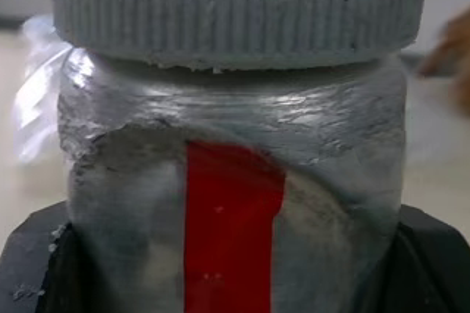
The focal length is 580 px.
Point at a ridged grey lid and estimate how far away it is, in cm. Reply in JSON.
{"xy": [240, 0], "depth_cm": 5.8}
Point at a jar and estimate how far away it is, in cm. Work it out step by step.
Pixel: (228, 300)
Opposite edges: (75, 229), (394, 229)
Apparent size = 394 − 75 = 319 px
Physical size ≈ 4.1 cm
Distance = focal length × physical size / apparent size = 580 × 4.1 / 319 = 7.5 cm
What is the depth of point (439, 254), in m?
0.071
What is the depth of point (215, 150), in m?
0.065
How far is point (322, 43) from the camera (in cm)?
6.0
